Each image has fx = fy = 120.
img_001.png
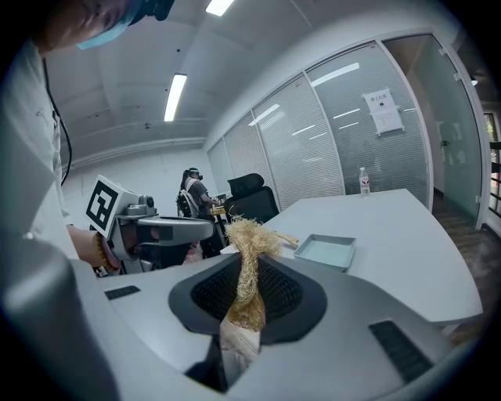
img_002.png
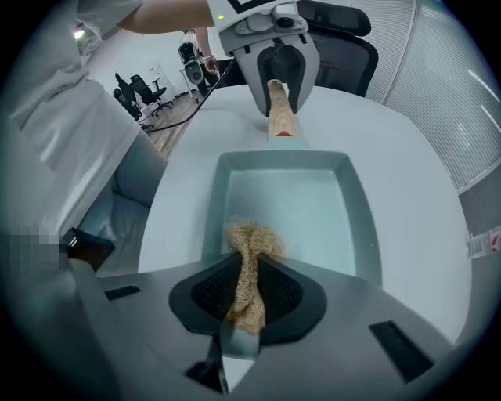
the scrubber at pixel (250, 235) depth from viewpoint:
0.11 m
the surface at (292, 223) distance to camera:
0.12 m
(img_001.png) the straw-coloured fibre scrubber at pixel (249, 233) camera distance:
0.11 m
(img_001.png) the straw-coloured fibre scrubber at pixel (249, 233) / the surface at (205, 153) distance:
3.40 m
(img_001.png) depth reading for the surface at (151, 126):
1.81 m
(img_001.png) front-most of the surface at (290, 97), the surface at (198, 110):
The surface at (290, 97)
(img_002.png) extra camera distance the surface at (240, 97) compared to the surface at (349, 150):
0.10 m
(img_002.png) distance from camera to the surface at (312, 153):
0.12 m
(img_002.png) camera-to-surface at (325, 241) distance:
0.11 m
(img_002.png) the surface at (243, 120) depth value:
0.20 m
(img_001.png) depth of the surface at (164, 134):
2.19 m
